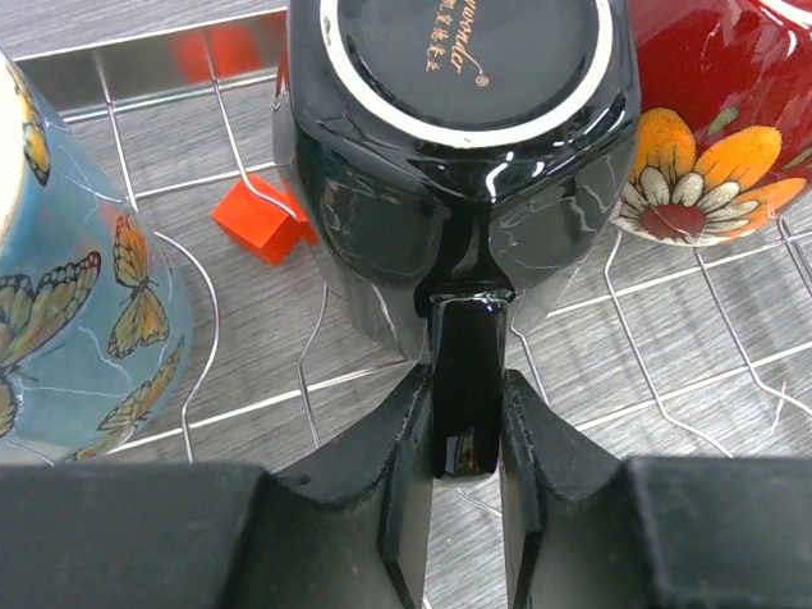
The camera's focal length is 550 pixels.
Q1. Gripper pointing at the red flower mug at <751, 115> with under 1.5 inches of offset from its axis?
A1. no

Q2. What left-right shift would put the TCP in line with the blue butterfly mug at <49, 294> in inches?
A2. left 2.8

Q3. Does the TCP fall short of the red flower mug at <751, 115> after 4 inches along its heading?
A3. no

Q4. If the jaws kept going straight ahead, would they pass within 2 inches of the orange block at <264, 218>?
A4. no

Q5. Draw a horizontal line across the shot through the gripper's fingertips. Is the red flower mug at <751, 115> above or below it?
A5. above

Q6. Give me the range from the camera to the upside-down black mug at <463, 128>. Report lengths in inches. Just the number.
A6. 3.9

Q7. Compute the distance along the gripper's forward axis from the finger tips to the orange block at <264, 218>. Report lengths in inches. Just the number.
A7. 3.4

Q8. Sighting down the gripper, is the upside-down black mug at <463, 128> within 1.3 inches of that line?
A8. no

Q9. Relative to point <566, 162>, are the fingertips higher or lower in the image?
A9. lower

